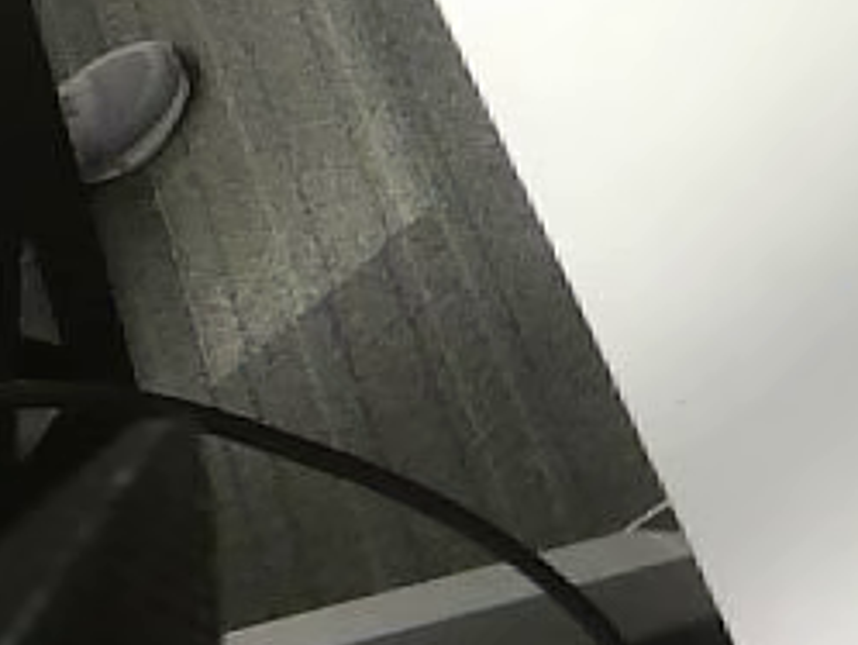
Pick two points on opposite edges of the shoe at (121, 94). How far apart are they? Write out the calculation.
Real size ≈ 10.1 cm
Endpoints: (106, 56), (149, 162)
Size in the image = √((149 − 106)² + (162 − 56)²) = 114 px
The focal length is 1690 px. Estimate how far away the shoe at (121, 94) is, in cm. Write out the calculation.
Depth = focal length × real size ÷ size in the image = 1690 × 10.1 ÷ 114 = 149.7 cm
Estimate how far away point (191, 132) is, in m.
1.42
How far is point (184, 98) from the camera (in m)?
1.42
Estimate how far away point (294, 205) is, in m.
1.33
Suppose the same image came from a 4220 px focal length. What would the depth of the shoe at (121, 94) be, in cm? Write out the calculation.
Depth = focal length × real size ÷ size in the image = 4220 × 10.1 ÷ 114 = 373.9 cm
